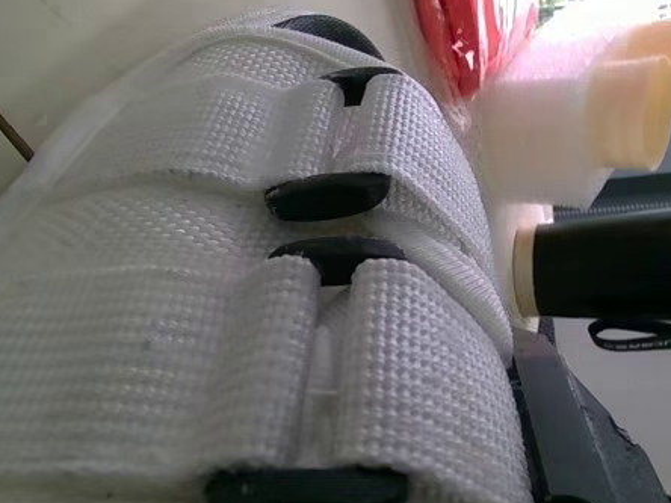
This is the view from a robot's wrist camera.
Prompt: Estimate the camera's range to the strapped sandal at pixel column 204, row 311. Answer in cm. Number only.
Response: 6.5

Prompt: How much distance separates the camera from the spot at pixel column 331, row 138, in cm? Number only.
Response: 8.2

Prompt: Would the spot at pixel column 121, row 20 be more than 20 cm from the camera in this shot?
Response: No

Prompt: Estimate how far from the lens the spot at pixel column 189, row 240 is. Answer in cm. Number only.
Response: 7.1

